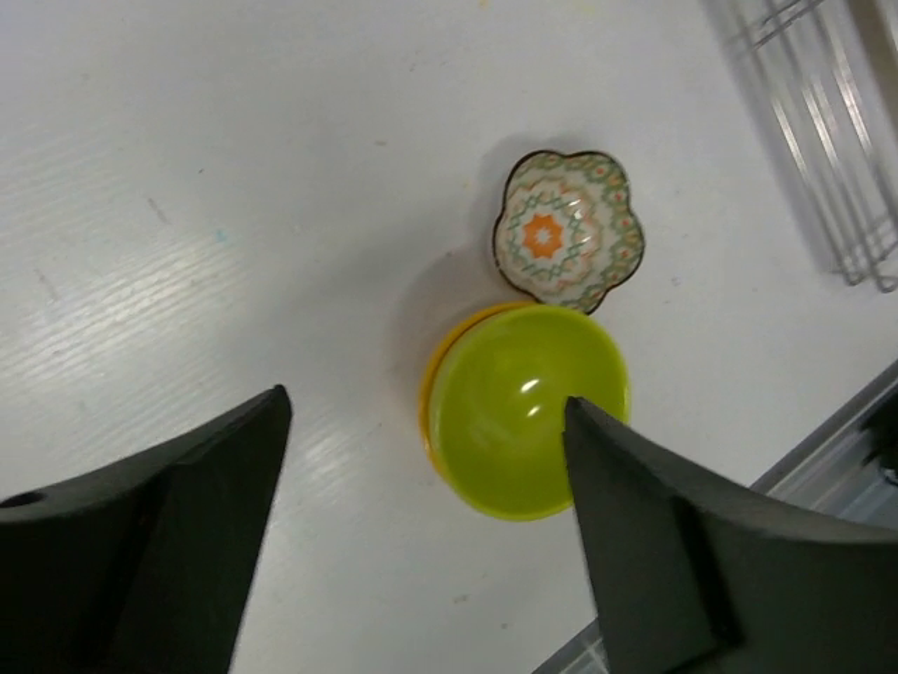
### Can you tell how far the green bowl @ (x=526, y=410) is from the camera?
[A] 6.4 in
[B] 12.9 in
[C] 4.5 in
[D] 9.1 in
[B]

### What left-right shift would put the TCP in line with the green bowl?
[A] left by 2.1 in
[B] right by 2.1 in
[B]

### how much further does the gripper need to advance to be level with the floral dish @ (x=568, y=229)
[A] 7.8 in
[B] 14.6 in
[A]

